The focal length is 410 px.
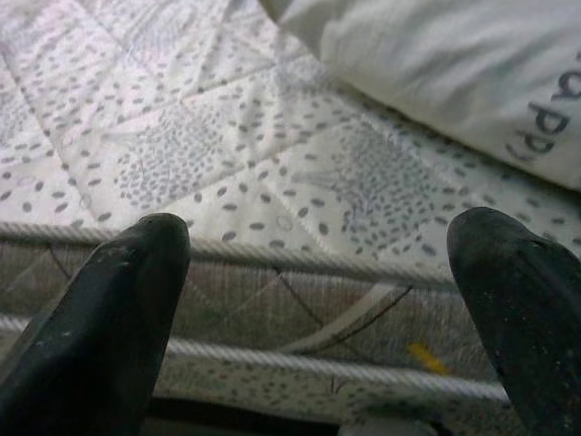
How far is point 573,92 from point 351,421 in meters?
0.278

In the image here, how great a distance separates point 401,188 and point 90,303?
22.8 cm

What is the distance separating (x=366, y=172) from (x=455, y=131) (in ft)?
0.201

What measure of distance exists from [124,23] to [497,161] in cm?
37.9

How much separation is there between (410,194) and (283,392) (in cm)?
17.1

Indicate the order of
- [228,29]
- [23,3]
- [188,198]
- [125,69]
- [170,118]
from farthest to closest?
[23,3]
[228,29]
[125,69]
[170,118]
[188,198]

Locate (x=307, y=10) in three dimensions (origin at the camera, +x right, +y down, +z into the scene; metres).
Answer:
(0.012, -0.142, 0.279)

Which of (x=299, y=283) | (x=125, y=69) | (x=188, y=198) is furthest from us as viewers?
(x=125, y=69)

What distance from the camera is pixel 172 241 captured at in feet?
0.301

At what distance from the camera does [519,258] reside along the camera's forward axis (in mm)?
72

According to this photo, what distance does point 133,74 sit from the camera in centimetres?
35.7

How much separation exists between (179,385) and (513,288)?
0.314m

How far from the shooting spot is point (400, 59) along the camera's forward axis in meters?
0.250

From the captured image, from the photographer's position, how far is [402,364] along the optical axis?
0.244 meters

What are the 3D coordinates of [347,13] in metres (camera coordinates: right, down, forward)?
(0.037, -0.131, 0.262)

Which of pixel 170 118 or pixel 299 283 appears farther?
pixel 170 118

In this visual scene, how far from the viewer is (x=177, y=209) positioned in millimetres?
255

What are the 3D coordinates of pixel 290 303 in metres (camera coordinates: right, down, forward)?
(0.000, 0.048, 0.233)

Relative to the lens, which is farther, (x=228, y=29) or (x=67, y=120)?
(x=228, y=29)

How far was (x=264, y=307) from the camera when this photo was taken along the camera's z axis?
9.32 inches

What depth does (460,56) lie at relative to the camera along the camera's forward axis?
226mm

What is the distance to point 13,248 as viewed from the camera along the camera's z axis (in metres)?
0.249

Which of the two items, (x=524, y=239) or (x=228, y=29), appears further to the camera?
(x=228, y=29)
